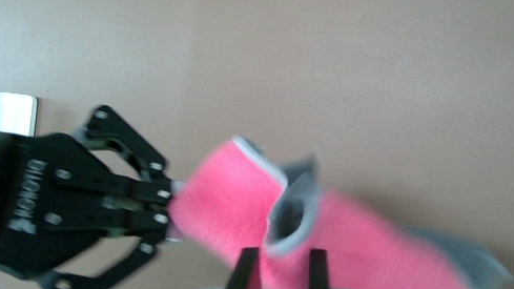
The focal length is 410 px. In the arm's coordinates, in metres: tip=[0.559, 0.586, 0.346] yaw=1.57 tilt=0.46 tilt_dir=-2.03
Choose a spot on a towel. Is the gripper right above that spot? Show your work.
Towel: pixel (340, 250)
Where the gripper would land: (289, 271)
Offset right in the image ≈ 0.007 m
Offset up in the image ≈ 0.000 m
Image right, in the arm's axes = (cos(yaw), sin(yaw)) = (cos(1.57), sin(1.57)) = (0.001, 1.000)
Image up, in the arm's axes = (-sin(yaw), cos(yaw)) = (-1.000, 0.001)
Move = offset right × image right + offset up × image up = 0.007 × (0.001, 1.000) + 0.000 × (-1.000, 0.001) = (0.000, 0.007) m
New position = tip + move = (0.559, 0.586) + (0.000, 0.007) = (0.559, 0.593) m
Distance to move = √(0.000² + 0.007²) = 0.007 m
Lined up (within 0.02 m)? 0.007 < 0.02, so yes
